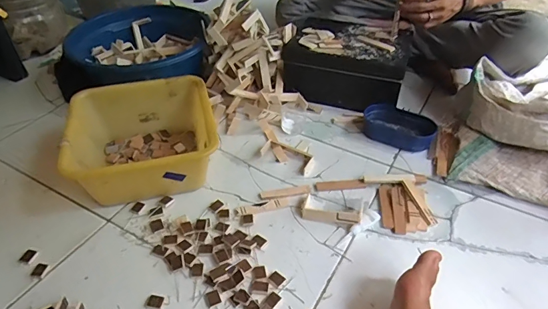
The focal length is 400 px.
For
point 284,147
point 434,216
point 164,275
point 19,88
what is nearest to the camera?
point 164,275

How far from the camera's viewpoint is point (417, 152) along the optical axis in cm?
85.2

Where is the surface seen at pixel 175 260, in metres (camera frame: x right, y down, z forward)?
(-0.159, 0.171, 0.653)

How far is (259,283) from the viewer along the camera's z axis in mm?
626

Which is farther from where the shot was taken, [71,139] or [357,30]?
[357,30]

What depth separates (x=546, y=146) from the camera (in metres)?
0.76

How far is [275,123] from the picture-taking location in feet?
3.01

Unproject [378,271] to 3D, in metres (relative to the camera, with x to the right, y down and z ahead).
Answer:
(0.169, 0.189, 0.651)

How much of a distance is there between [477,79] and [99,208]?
2.588 ft

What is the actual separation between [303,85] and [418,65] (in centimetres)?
32.3

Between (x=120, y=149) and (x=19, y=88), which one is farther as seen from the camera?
(x=19, y=88)

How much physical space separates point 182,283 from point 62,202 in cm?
29.9

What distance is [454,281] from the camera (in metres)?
0.63

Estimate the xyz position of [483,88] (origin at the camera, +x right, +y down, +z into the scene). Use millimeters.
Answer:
(421, -132, 813)

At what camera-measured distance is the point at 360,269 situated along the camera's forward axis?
656mm

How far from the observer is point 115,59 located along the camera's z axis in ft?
3.36

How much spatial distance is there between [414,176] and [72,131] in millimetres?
651

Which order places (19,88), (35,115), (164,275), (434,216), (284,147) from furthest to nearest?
(19,88) → (35,115) → (284,147) → (434,216) → (164,275)

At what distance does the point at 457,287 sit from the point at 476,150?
1.036 ft

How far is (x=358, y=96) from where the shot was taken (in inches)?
37.12

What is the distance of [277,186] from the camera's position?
2.581ft

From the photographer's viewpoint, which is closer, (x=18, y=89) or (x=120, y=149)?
(x=120, y=149)

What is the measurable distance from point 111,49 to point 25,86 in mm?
250
